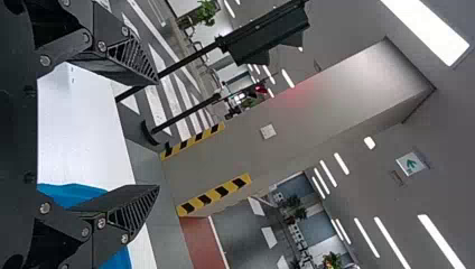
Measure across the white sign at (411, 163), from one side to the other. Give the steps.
Real span ≈ 21.4 cm
Edges: (406, 154), (415, 171)
Span in the image = √((415 - 406)² + (171 - 154)²) = 19 px
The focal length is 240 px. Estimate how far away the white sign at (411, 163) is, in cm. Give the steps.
Distance = focal length · real span / span in the image = 240 · 21.4 / 19 = 270.3 cm
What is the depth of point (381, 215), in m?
5.402
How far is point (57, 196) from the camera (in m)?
0.288
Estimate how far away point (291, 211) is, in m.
9.715
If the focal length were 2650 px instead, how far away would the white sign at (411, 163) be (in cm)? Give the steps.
Distance = focal length · real span / span in the image = 2650 · 21.4 / 19 = 2984.7 cm
